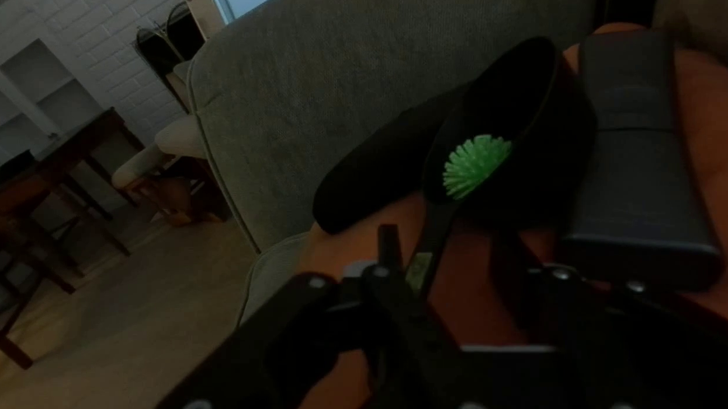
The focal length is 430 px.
Query: Camera-to-green-bristled brush at (x=477, y=164) range?
[A] 3.7 inches [B] 7.8 inches
Result: B
Query: Need depth of the point at (x=499, y=353) from the camera.
[A] 8.1 inches [B] 17.5 inches [C] 3.7 inches
Result: C
Query: From the camera, how far is the point at (x=244, y=309)?
[A] 20.1 inches [B] 29.5 inches
Result: A
Query: In this picture, how far from the camera is the point at (x=138, y=93)?
[A] 137.1 inches [B] 95.6 inches
Result: B
Query: I want to know how far the point at (x=25, y=282) is from the camera.
[A] 182.2 inches [B] 46.0 inches [C] 23.1 inches [D] 91.5 inches
Result: D
Query: Using depth, how far is the green-bristled brush at (x=477, y=164) from the point at (x=244, y=309)?
[A] 15.5 inches [B] 51.8 inches [C] 34.7 inches [D] 23.2 inches
Result: A
Query: please estimate depth for the point at (x=38, y=348)
[A] 67.4 inches [B] 120.5 inches
Result: A
